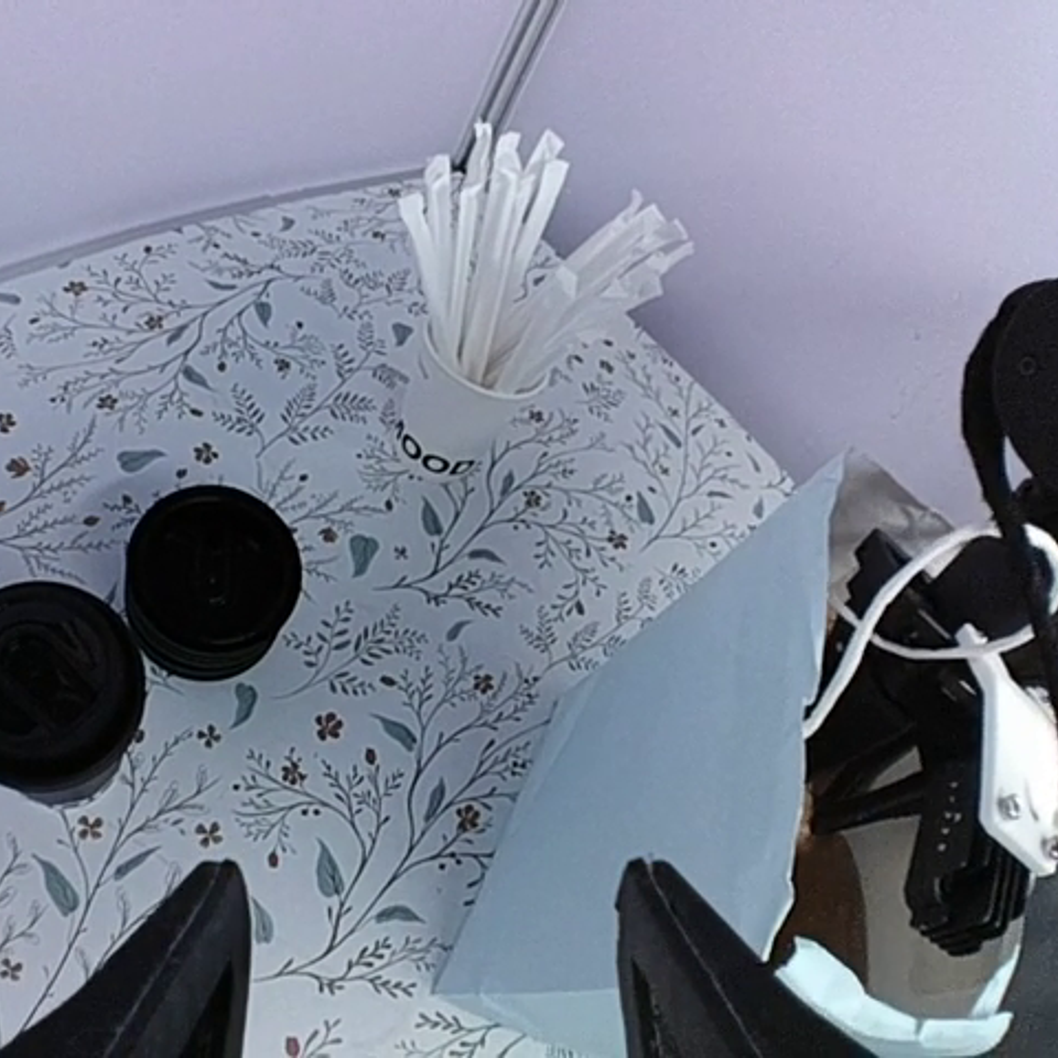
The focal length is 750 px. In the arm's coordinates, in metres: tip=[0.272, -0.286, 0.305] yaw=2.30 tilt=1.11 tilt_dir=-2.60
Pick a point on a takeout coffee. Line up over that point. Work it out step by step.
Takeout coffee: pixel (38, 688)
Spot straight below the gripper: (220, 958)
Gap right in the picture ≈ -0.093 m
Gap up in the picture ≈ 0.085 m
Picture right, in the arm's axes = (cos(yaw), sin(yaw)) = (cos(2.30), sin(2.30)) = (-0.666, 0.746)
Picture up, in the arm's axes = (-sin(yaw), cos(yaw)) = (-0.746, -0.666)
Move = gap right × picture right + gap up × picture up = -0.093 × (-0.666, 0.746) + 0.085 × (-0.746, -0.666) = (-0.001, -0.126) m
Target = tip + move = (0.272, -0.286) + (-0.001, -0.126) = (0.271, -0.412) m
Length of the move = √((-0.001)² + (-0.126)²) = 0.126 m
Lined up before moving (within 0.02 m)? 0.126 ≥ 0.02, so no
